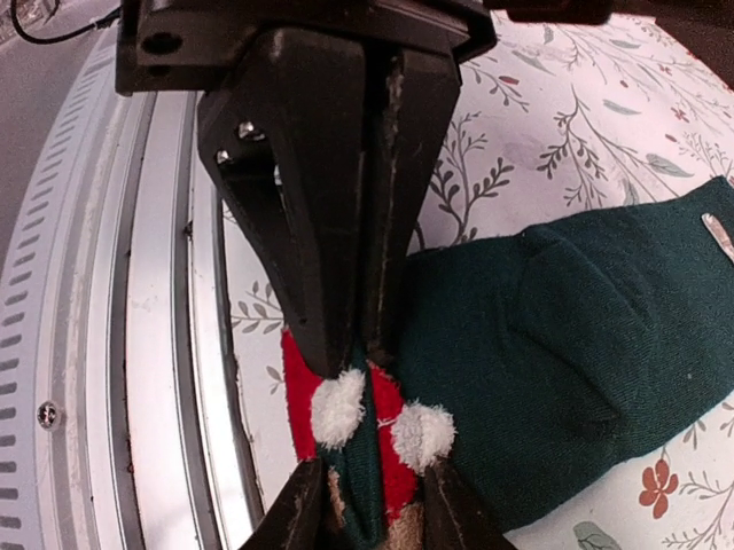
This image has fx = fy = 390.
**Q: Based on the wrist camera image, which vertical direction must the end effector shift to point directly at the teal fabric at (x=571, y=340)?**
Up.

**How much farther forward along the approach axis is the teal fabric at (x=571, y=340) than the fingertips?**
~1.7cm.

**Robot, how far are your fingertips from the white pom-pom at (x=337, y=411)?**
~2.2cm.

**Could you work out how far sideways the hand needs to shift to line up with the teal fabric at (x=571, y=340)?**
5.5cm right.

